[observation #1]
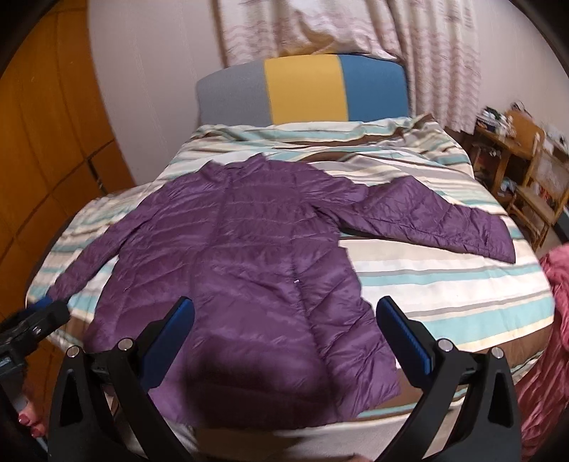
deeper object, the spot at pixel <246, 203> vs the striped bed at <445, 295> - The spot at pixel <246, 203>.
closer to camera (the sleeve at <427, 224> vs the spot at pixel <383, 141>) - The sleeve at <427, 224>.
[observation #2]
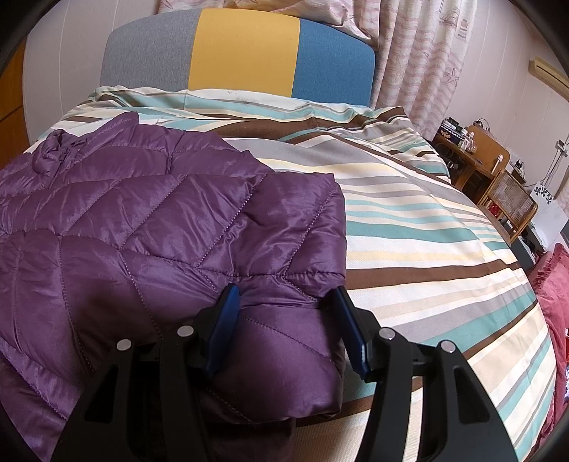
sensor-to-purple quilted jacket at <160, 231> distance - 4.6 inches.
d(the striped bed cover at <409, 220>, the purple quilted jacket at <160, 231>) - 9.5 inches.
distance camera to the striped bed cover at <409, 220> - 8.8 inches.
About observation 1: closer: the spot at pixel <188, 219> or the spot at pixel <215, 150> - The spot at pixel <188, 219>.
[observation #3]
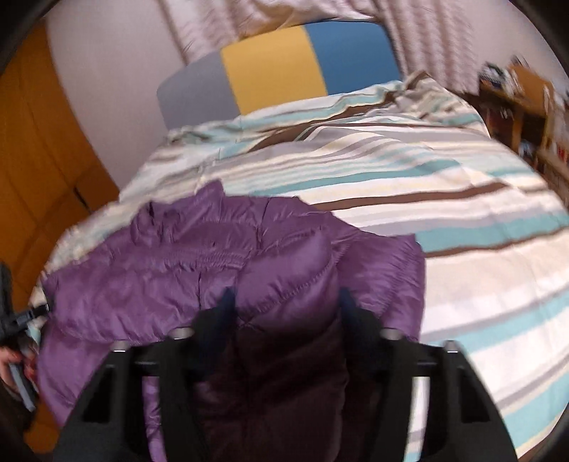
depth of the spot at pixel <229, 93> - 31.5 inches.
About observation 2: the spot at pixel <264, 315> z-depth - 4.2 inches.
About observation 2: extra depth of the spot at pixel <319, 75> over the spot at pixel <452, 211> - 16.7 inches.
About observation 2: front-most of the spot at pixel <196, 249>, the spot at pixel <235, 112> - The spot at pixel <196, 249>.
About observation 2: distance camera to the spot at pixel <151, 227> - 4.6 inches.
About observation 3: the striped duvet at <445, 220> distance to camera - 7.7 inches.
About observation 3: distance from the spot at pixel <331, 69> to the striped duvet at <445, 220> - 35.2 inches.
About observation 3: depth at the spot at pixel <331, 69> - 28.8 inches.
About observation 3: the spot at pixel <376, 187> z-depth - 10.5 inches.
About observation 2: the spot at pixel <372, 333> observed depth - 3.0 inches.
